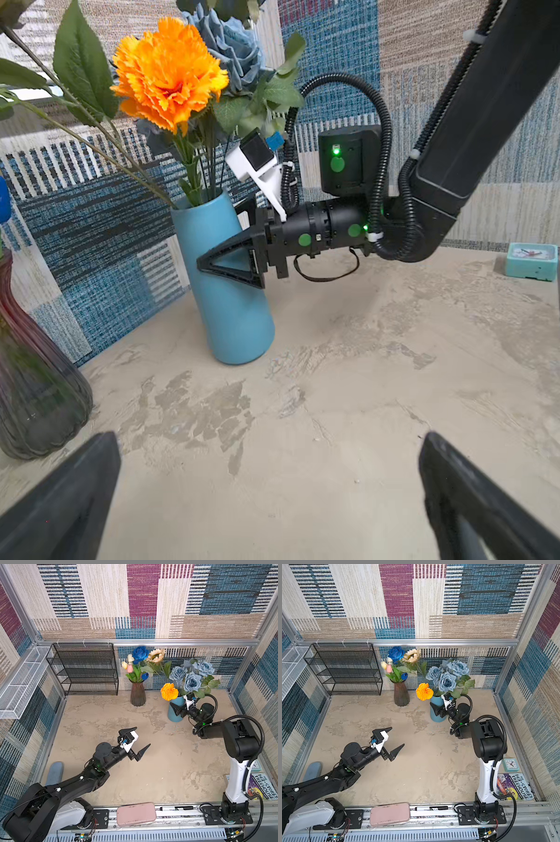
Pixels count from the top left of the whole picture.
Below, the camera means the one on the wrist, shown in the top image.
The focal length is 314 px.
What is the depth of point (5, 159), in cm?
44.4
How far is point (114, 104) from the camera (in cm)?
34.6
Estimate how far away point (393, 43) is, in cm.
57.8
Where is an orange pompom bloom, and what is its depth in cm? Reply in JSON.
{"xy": [168, 72], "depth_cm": 27.6}
